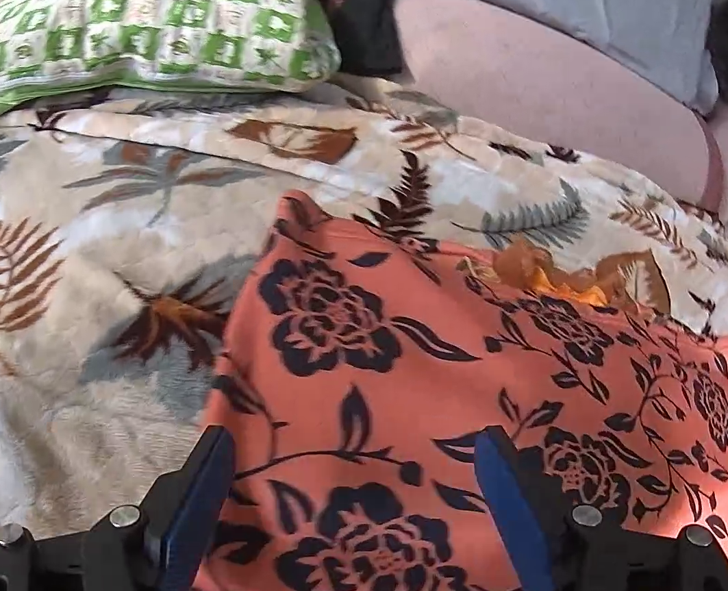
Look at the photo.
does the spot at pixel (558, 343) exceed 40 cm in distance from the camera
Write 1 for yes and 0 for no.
0
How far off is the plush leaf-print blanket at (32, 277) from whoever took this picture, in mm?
223 mm
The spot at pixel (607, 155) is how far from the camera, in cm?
57.2 cm
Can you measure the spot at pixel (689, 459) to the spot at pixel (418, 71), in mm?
546 mm
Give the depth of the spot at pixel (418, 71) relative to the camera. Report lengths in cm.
52.4 cm
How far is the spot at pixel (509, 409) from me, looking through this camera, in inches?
7.9 in
